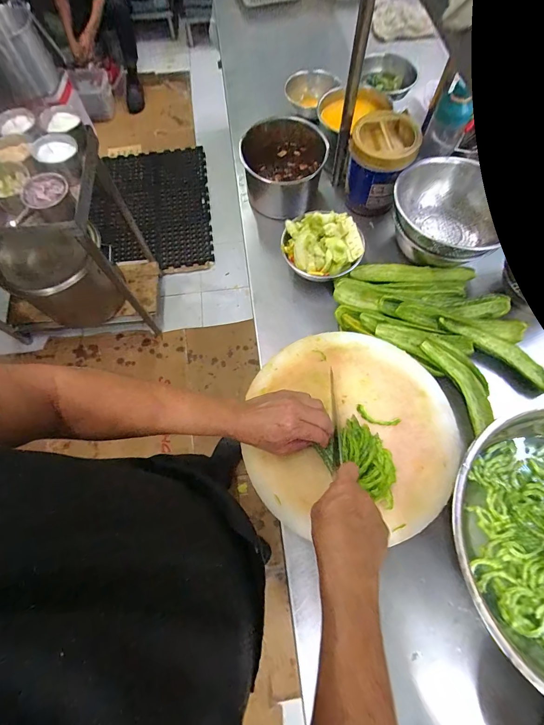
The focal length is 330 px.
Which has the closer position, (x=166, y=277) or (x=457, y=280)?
(x=457, y=280)

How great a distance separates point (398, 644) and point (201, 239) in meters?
1.995

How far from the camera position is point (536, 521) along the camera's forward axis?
0.533 meters

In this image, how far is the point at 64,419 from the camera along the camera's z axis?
1.269ft

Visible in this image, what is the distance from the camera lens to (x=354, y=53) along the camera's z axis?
601 mm

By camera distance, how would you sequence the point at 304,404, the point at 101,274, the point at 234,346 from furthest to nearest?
the point at 234,346 > the point at 101,274 > the point at 304,404

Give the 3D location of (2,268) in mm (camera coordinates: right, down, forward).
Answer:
(-1091, -379, 1336)

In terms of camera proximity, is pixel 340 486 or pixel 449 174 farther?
pixel 449 174

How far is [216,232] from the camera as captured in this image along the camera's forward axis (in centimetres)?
198.3

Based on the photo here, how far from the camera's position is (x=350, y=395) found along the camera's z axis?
58.6 cm

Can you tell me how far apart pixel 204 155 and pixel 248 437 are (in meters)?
2.212

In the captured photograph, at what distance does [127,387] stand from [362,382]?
1.268ft

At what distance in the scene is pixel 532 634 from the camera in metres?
0.483

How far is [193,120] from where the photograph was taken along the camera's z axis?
2.295m

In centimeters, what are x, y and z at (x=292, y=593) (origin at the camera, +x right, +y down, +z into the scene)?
(3.3, 37.9, 54.3)

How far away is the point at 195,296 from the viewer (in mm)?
1812

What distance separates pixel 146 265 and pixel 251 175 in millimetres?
1134

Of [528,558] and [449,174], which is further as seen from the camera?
[449,174]

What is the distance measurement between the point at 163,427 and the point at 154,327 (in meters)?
1.360

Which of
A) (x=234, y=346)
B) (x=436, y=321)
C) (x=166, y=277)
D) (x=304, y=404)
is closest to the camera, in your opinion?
(x=304, y=404)

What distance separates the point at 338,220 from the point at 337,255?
93 mm

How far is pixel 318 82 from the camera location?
0.854 metres

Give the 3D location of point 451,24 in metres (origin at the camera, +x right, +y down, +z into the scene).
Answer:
(0.157, -0.295, 0.288)
